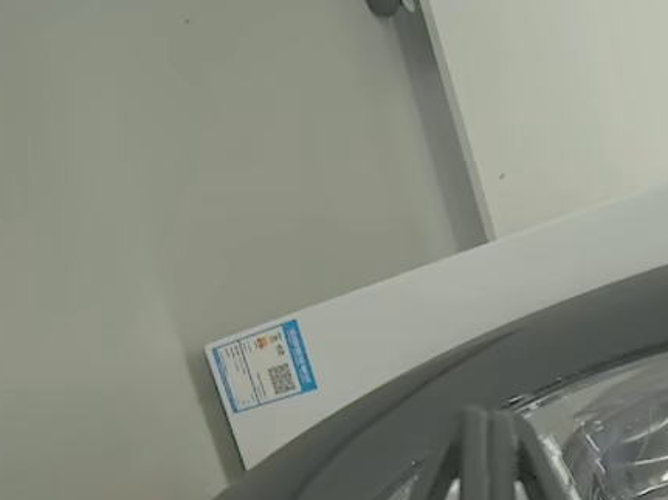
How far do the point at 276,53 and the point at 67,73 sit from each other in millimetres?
359

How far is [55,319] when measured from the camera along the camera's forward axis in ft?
2.27

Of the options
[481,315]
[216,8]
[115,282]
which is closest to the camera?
[481,315]

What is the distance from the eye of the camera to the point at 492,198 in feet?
4.15

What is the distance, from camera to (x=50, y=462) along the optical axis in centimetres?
63.4

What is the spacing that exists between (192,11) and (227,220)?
0.27 meters

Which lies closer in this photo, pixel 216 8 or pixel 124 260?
pixel 124 260

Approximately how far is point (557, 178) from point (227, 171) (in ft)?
1.76

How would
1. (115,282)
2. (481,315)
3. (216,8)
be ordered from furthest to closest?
(216,8) → (115,282) → (481,315)

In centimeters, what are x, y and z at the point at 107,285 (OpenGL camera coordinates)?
(-19.8, -3.6, -74.8)

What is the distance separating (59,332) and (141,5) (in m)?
0.41

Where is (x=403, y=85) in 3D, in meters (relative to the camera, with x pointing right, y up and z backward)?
(0.127, 0.279, -1.365)

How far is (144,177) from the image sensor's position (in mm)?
833

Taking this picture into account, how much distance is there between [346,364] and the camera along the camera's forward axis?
2.219ft

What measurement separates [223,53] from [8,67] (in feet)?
1.01

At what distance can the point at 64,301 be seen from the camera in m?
0.71

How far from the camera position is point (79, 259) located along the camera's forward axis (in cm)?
73.6

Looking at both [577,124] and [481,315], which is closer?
[481,315]

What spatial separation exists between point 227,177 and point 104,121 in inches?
6.12

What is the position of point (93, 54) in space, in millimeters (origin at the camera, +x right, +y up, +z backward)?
(-226, 186, -841)

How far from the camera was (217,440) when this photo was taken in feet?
2.53

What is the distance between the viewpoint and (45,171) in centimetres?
74.2

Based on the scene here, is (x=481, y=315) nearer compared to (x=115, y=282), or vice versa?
(x=481, y=315)
